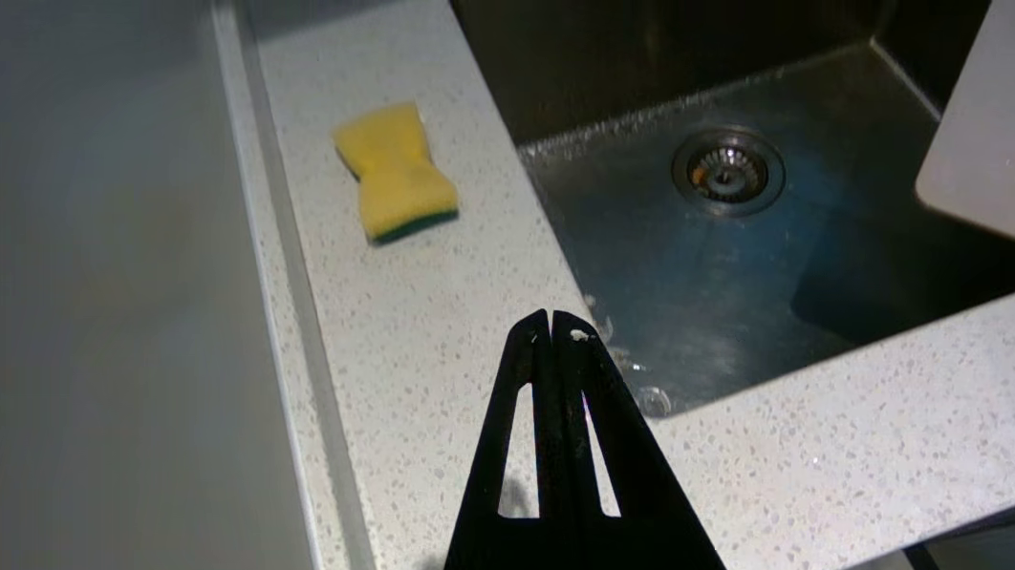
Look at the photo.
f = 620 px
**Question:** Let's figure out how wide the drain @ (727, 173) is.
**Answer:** 108 mm.

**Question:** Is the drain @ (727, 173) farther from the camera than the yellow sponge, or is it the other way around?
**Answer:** The drain.

